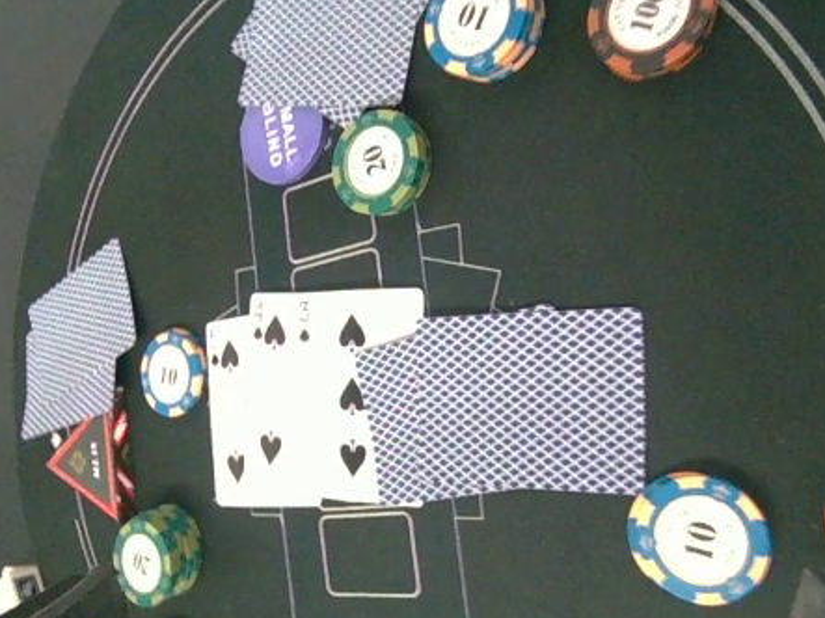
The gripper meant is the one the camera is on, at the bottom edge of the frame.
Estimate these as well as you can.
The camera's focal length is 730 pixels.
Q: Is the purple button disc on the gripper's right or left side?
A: Left
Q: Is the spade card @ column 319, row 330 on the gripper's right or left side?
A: Left
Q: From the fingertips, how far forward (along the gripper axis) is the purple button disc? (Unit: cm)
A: 25.3 centimetres
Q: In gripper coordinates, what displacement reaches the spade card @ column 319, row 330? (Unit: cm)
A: 5.6 centimetres left, 5.2 centimetres down, 20.6 centimetres forward
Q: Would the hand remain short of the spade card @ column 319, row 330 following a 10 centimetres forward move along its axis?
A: Yes
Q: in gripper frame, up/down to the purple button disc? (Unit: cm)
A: 1.9 centimetres up
